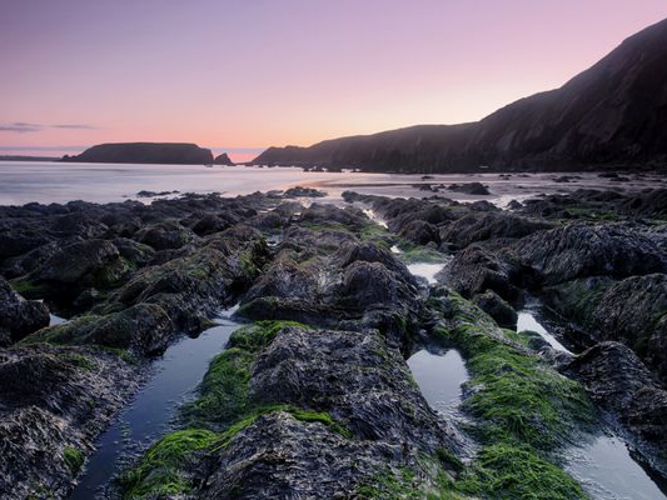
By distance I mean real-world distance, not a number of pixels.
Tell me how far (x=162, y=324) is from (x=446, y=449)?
8.13 meters

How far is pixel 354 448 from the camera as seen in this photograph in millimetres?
5411

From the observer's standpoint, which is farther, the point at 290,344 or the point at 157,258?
the point at 157,258

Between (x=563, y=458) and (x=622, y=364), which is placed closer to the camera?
(x=563, y=458)

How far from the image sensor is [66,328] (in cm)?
1092

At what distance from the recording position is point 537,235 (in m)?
19.9

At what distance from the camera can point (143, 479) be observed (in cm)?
594

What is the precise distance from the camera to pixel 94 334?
1027cm

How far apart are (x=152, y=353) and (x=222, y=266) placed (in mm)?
6670

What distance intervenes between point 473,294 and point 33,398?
13.8 metres

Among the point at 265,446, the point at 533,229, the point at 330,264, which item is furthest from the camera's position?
the point at 533,229

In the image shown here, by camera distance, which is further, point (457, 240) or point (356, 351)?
point (457, 240)

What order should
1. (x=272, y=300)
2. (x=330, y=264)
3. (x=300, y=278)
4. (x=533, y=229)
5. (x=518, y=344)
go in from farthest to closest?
1. (x=533, y=229)
2. (x=330, y=264)
3. (x=300, y=278)
4. (x=272, y=300)
5. (x=518, y=344)

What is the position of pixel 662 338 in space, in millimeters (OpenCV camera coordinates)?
(7852, 2109, 10463)

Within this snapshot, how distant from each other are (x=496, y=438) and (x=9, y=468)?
7367 mm

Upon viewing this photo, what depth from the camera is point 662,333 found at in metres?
10.5

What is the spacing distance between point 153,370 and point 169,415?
2.30 meters

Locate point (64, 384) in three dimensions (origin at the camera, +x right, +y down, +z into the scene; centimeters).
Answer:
(-509, 254, 789)

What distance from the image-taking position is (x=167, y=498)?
206 inches

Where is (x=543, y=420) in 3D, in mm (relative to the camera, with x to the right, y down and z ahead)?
(3822, 3111, 7901)

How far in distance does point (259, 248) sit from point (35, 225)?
54.2ft

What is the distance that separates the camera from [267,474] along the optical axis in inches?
187

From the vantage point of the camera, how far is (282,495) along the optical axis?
455 centimetres
